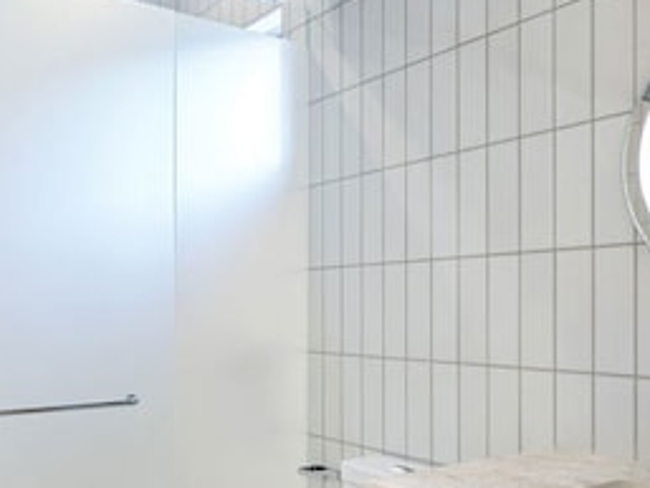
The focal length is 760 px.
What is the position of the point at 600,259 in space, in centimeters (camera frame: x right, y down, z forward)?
(61, 4, 180)

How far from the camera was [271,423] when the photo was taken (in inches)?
97.0

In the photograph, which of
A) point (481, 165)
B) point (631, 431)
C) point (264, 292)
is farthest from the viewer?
point (264, 292)

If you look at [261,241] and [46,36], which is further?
[261,241]

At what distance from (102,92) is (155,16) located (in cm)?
30

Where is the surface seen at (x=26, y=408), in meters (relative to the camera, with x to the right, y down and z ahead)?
(-0.79, 0.43, 1.90)

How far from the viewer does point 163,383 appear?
218 cm

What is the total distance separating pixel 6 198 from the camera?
1.89 metres

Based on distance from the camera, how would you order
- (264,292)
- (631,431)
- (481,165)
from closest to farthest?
1. (631,431)
2. (481,165)
3. (264,292)

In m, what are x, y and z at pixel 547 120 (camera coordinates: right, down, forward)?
(0.52, -0.29, 1.93)

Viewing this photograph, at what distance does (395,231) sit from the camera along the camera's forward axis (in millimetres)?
2302

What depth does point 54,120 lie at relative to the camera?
1991 mm

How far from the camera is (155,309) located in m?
2.18

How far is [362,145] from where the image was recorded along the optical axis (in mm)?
2438

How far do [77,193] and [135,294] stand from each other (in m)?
0.33

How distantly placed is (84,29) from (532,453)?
1586 millimetres

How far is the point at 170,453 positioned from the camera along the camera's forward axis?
218 cm

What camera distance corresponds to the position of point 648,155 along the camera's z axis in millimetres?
1734

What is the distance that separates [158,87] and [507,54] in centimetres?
95

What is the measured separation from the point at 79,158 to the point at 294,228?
81 cm

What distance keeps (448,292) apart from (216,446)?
2.79 ft

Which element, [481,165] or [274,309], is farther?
[274,309]

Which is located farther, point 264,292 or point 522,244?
point 264,292
